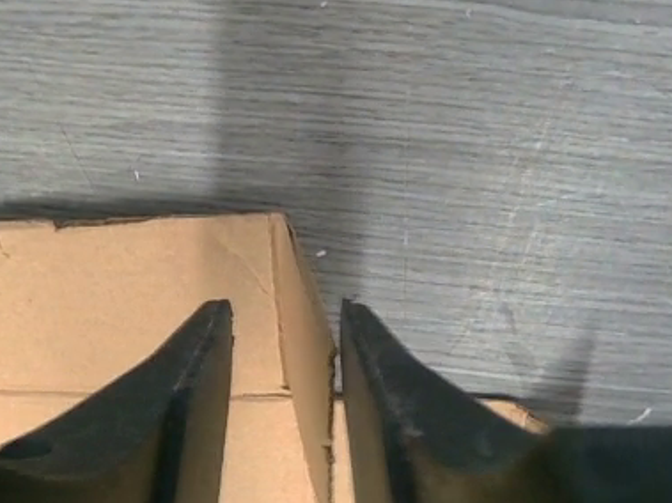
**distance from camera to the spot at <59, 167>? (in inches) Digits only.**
7.1

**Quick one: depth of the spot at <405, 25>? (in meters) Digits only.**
0.165

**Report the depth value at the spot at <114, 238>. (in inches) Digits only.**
7.4

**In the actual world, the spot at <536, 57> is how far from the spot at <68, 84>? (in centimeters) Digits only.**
11.6

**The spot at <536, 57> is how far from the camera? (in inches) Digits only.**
6.6

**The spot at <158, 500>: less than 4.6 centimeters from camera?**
No.

